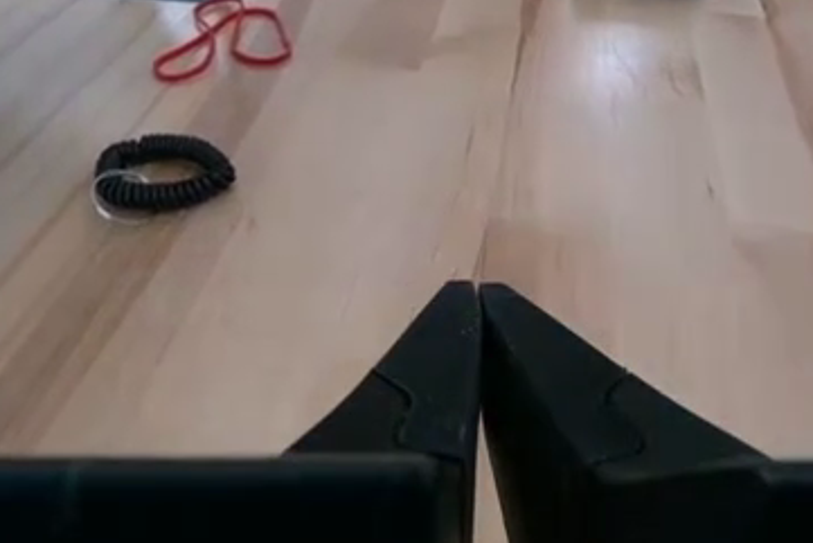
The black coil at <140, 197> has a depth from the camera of 27.5 centimeters.
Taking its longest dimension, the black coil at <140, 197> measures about 5.4 centimeters.
